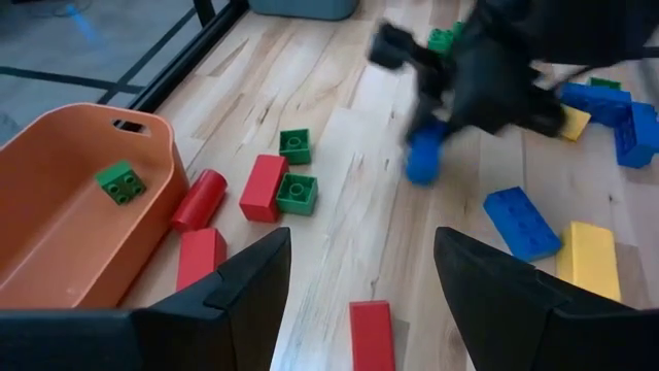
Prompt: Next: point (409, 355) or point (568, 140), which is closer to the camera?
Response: point (409, 355)

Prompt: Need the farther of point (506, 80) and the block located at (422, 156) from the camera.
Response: the block located at (422, 156)

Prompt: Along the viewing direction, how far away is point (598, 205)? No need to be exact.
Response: 31 cm

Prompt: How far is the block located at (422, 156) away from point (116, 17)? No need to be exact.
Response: 315 cm

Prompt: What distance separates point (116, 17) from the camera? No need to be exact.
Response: 257 cm

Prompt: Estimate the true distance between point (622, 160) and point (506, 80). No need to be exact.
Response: 22 cm

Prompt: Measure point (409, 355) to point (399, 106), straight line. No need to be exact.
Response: 28 cm

